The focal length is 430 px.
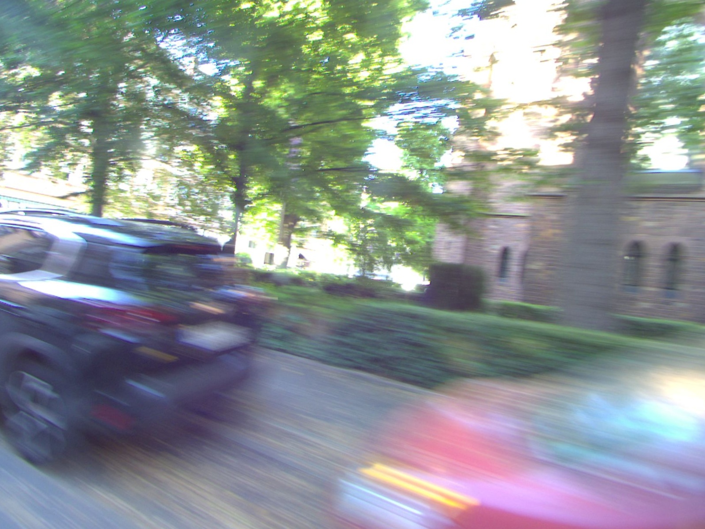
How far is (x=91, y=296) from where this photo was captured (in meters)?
2.74

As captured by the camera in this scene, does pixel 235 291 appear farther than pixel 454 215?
No

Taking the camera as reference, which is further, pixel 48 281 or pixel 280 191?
pixel 280 191

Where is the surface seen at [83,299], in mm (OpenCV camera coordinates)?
(-1694, 209, 2663)

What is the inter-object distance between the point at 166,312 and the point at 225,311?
44 centimetres

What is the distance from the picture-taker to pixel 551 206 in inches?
645

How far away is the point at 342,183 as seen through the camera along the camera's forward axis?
14697 millimetres

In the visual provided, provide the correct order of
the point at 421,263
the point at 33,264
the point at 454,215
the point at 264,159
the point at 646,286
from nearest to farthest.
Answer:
the point at 33,264 < the point at 264,159 < the point at 454,215 < the point at 421,263 < the point at 646,286

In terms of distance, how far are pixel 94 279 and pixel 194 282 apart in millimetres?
654

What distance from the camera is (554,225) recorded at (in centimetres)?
1630

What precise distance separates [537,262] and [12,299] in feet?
53.7

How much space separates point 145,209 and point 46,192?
1447 centimetres

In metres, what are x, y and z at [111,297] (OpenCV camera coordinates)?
(-1.51, 0.20, 2.66)

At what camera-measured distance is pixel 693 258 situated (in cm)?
1429

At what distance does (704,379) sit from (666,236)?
15971mm

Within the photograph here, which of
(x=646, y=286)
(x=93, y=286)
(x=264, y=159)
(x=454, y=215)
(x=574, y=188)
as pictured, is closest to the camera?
(x=93, y=286)

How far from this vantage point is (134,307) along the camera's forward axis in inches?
108

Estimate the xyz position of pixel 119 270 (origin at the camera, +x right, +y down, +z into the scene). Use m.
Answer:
(-1.56, 0.04, 2.85)

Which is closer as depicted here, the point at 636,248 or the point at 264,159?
the point at 264,159

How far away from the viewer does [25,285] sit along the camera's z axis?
9.55 ft

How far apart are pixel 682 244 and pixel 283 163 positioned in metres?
14.2

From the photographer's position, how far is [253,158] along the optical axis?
21.6 feet

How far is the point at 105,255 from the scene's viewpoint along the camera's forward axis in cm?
285
